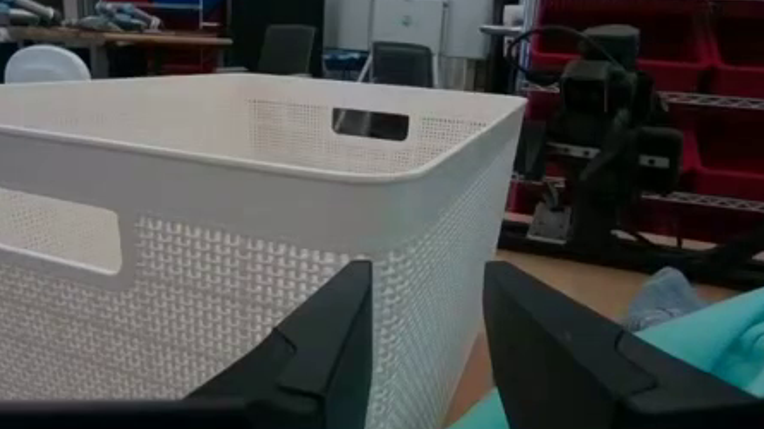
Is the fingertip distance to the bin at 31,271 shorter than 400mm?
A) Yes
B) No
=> A
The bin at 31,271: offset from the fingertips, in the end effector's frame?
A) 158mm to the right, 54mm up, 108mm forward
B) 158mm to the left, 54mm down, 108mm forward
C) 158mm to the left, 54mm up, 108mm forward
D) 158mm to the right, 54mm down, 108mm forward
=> B
